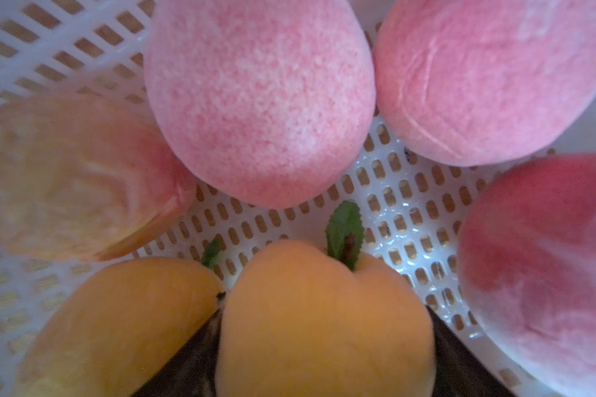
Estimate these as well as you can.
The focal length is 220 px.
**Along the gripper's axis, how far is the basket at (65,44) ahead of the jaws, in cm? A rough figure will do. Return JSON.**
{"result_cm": 4}

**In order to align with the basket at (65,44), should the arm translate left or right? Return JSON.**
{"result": "left"}

